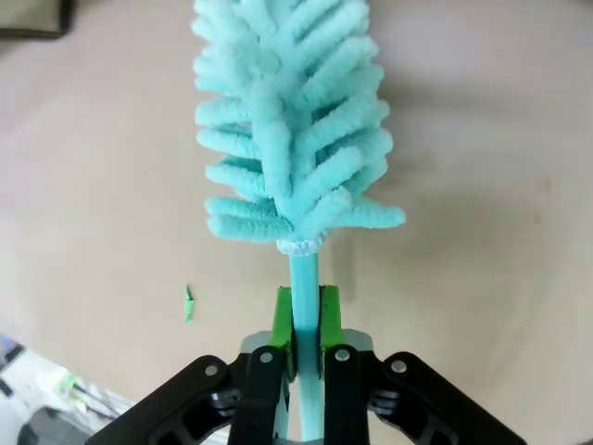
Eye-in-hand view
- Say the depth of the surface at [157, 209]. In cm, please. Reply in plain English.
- The distance between the lens and the surface at [157, 209] is 22.3 cm.
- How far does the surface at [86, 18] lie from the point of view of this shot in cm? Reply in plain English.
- From the viewpoint of this photo, the surface at [86, 18] is 18.4 cm away.
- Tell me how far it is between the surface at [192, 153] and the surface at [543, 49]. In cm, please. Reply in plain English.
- The direct distance between the surface at [192, 153] and the surface at [543, 49] works out to 21.8 cm.
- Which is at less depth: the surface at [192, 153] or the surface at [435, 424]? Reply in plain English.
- Depth-wise, of the surface at [192, 153] and the surface at [435, 424], the nearer is the surface at [435, 424].
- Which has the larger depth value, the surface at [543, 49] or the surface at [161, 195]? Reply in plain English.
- Looking at the surface at [543, 49] and the surface at [161, 195], the one further back is the surface at [161, 195].
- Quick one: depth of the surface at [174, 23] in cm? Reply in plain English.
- The surface at [174, 23] has a depth from the camera of 17.3 cm.
